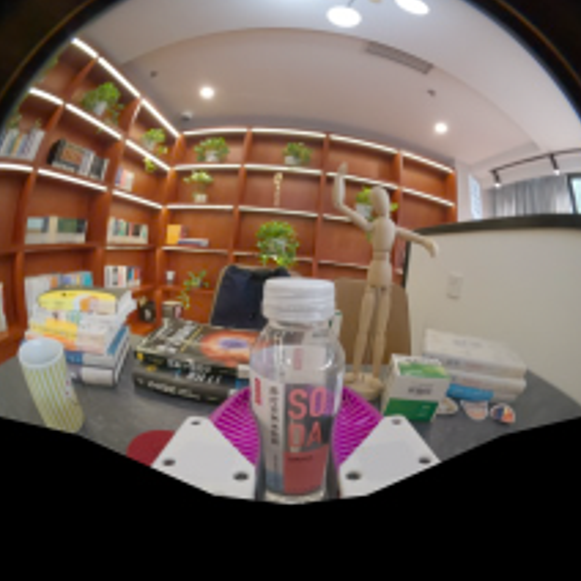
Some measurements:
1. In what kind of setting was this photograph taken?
It was taken indoors, in a room lined with tall wooden shelves holding books and plants.
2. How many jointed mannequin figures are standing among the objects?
One.
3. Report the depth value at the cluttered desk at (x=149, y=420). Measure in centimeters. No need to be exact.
22 cm.
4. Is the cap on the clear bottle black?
No, it is white.
